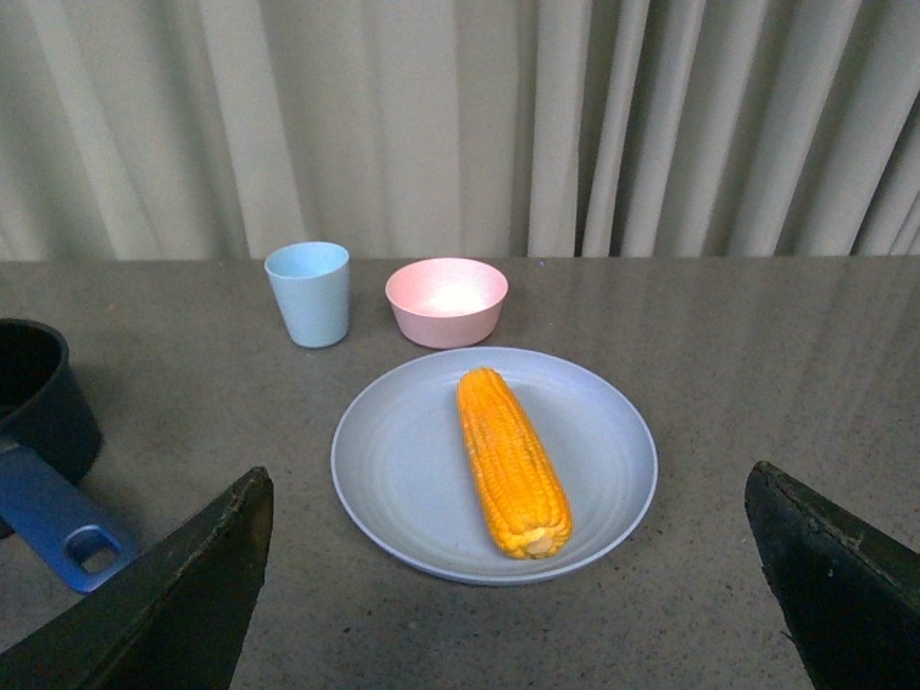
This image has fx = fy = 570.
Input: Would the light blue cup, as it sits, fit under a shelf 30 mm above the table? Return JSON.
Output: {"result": false}
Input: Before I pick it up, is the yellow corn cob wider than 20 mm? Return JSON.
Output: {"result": true}
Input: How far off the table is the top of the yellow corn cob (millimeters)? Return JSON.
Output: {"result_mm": 47}
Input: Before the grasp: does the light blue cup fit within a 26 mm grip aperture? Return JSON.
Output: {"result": false}
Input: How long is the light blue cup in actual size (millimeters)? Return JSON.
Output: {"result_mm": 100}
